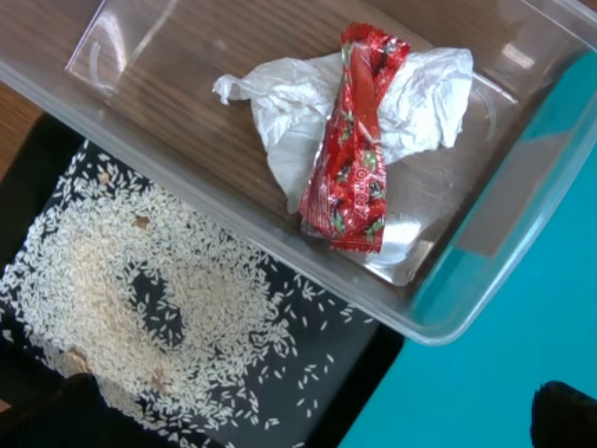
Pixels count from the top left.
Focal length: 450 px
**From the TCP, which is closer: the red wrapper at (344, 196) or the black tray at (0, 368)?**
The red wrapper is closer.

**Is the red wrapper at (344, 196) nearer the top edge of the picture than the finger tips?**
Yes.

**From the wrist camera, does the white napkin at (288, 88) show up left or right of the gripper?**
Left, that's it.

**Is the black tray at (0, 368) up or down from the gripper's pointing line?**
For pointing at the black tray at (0, 368), the required vertical shift in the end effector's frame is down.

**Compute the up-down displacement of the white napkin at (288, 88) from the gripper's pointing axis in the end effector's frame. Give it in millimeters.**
I'd say 37 mm up.

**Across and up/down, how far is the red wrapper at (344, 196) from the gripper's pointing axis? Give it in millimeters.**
The gripper should go 14 mm right and 22 mm down.

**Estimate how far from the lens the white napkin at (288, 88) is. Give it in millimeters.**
Roughly 260 mm from the viewpoint.

